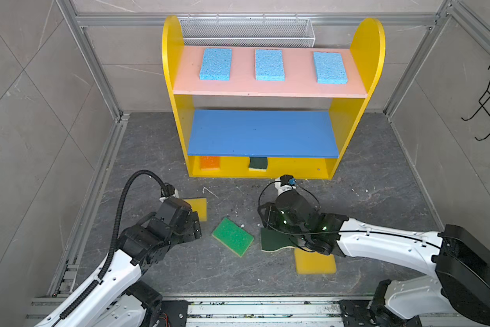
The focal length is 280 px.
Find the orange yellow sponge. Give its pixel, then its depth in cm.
(208, 162), 104.3 cm
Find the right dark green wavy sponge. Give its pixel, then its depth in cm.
(255, 162), 102.9 cm
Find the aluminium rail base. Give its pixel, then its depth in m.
(309, 326), 0.745 m
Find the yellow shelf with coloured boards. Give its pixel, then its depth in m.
(296, 109), 1.265 m
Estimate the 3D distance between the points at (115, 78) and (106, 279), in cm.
82.6
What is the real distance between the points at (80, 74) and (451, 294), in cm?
112.1
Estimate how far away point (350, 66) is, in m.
0.78
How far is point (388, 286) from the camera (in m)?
0.66
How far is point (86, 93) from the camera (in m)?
1.06
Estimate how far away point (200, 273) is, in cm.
82.3
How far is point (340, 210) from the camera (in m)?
0.94
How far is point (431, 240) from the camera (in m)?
0.47
